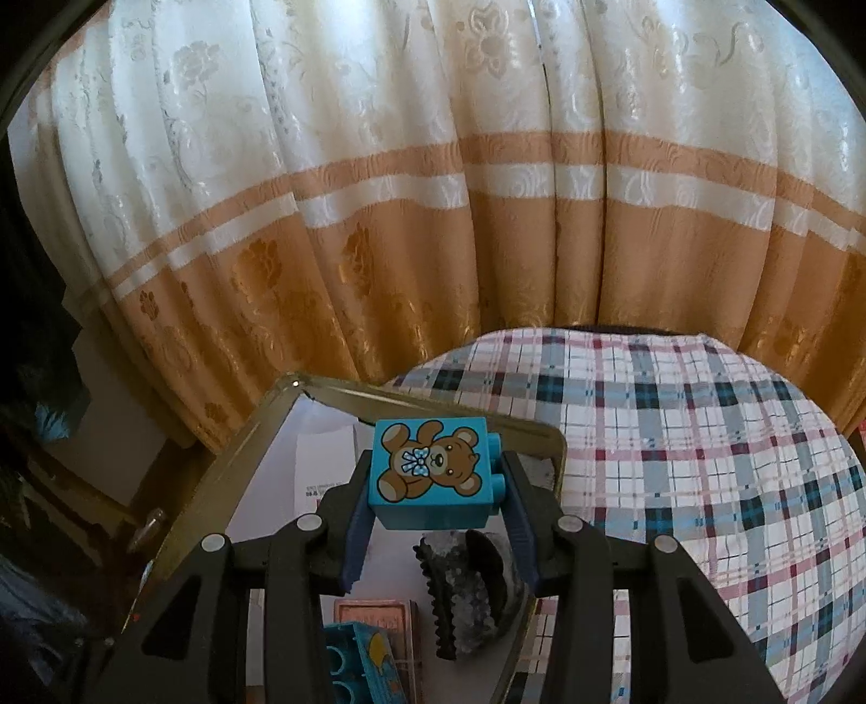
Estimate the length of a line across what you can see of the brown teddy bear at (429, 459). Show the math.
True size ≈ 2.8 cm
Edge pixels: (389, 463), (478, 455)
Apparent size = √((478 - 389)² + (463 - 455)²) = 89 px
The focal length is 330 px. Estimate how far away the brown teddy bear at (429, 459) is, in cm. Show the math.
Depth = focal length × true size / apparent size = 330 × 2.8 / 89 = 10.4 cm
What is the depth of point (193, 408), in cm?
73.0
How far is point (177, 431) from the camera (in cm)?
92.9
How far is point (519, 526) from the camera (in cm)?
8.3
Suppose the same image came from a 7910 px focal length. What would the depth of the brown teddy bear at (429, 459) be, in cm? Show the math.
Depth = focal length × true size / apparent size = 7910 × 2.8 / 89 = 248.9 cm
